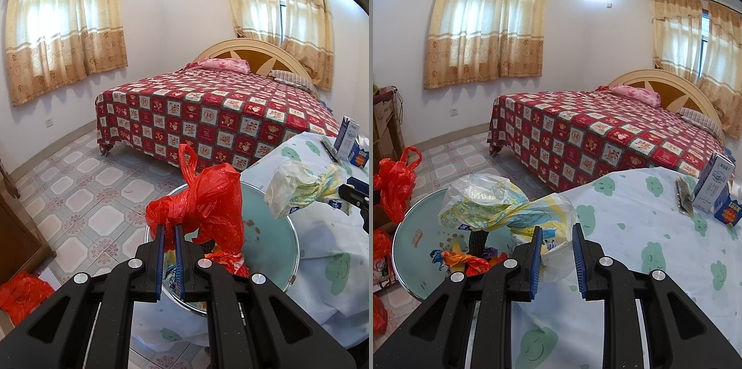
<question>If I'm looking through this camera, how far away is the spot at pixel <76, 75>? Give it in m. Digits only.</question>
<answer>1.344</answer>
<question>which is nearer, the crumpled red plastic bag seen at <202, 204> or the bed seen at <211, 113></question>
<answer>crumpled red plastic bag</answer>
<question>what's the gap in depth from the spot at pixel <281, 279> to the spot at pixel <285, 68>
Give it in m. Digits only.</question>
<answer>1.539</answer>
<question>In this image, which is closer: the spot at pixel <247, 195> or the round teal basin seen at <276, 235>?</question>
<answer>round teal basin seen at <276, 235></answer>
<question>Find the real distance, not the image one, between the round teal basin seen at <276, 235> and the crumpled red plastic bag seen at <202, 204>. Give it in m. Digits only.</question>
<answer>0.218</answer>
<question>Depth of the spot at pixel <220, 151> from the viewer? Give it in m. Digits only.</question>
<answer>0.846</answer>
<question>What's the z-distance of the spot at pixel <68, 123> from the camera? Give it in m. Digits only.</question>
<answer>1.598</answer>
